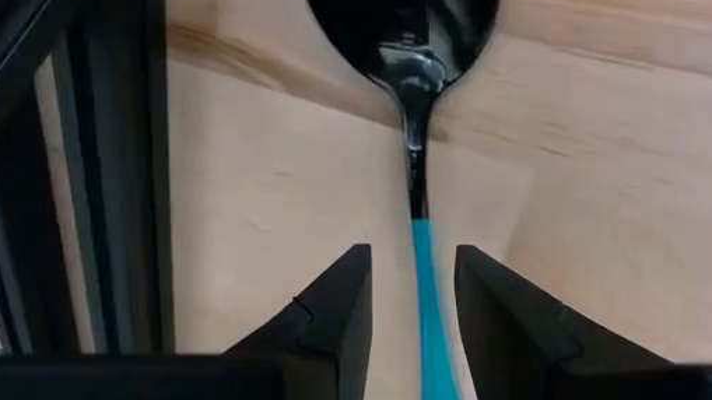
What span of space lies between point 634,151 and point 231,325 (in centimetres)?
15.3

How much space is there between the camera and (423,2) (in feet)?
0.33

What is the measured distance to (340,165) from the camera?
0.13 metres

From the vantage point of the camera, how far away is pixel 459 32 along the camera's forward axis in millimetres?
100

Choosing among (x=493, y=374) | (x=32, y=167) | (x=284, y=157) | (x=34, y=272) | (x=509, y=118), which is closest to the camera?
(x=493, y=374)

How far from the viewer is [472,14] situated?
0.10m

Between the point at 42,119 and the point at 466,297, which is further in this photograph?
the point at 42,119

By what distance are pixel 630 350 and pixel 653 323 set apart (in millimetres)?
70

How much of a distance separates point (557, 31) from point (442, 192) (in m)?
0.05

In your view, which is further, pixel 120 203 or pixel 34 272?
pixel 34 272

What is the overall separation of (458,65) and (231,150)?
0.250ft

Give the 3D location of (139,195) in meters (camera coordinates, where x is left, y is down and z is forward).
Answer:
(0.071, -0.002, 0.151)

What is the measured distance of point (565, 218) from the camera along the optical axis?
0.366 ft

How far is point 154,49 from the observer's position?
0.13 meters

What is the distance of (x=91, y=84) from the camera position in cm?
12.7

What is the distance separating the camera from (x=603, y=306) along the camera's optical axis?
118 millimetres

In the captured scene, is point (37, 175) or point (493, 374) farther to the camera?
point (37, 175)

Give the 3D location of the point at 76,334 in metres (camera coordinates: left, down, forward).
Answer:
(0.123, 0.059, 0.204)

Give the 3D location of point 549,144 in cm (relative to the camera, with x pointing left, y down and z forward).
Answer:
(-4.6, -1.3, 10.5)

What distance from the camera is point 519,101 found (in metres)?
0.10

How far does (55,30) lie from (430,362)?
0.14 metres

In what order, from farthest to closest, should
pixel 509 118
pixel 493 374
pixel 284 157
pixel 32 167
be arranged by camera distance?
pixel 32 167, pixel 284 157, pixel 509 118, pixel 493 374

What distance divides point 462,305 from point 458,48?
57 mm
